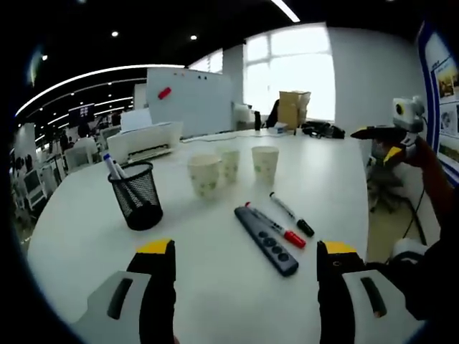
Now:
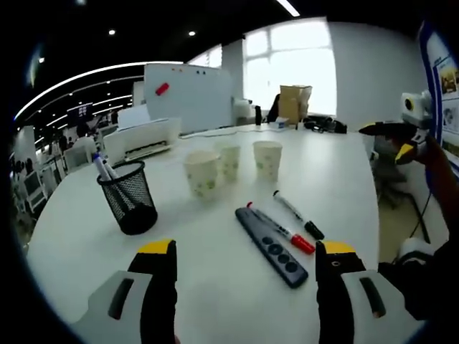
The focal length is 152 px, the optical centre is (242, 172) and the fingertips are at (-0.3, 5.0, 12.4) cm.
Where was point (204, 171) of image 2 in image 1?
[207, 173]
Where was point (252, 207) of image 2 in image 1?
[250, 206]
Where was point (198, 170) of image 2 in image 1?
[202, 171]
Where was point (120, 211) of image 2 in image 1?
[128, 208]
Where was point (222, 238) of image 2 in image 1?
[223, 233]
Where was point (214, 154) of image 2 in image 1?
[215, 157]
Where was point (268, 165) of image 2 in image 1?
[265, 168]
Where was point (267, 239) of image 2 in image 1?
[263, 233]
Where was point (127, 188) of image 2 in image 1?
[136, 187]
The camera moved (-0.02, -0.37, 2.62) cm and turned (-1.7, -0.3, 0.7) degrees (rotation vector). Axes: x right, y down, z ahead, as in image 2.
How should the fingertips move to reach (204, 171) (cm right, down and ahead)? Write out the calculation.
Same point in image 1: (207, 173)
Lens distortion: small
Corrected for the turn = (207, 173) rotated by (1.7, 0.3, -0.7) degrees = (208, 169)
Disparity in x = 208 - 204 = 4 px, too small to triangulate
Estimated depth ~ 24.6 cm
Right of the camera = (x - centre x) * depth / focal length = (204 - 242) * 24.6 / 152 = -6.2 cm
Down from the camera = (y - centre y) * depth / focal length = (171 - 172) * 24.6 / 152 = -0.2 cm
Offset = (right, down, depth) - fingertips = (-6.2, -0.2, 24.6) - (-0.3, 5.0, 12.4) = (-5.9, -5.2, 12.2) cm
If I closed now, would that point be between the fingertips? no
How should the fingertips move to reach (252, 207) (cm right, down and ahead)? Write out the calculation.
Same point in image 1: (250, 206)
Lens distortion: small
Corrected for the turn = (250, 206) rotated by (1.7, 0.3, -0.7) degrees = (251, 201)
Disparity in y = 201 - 207 = -6 px, too small to triangulate
Estimated depth ~ 23.9 cm
Right of the camera ~ 1.7 cm
Down from the camera ~ 5.7 cm
Offset = (right, down, depth) - fingertips = (1.7, 5.7, 23.9) - (-0.3, 5.0, 12.4) = (2.0, 0.7, 11.5) cm
If I closed now, would that point be between the fingertips? no
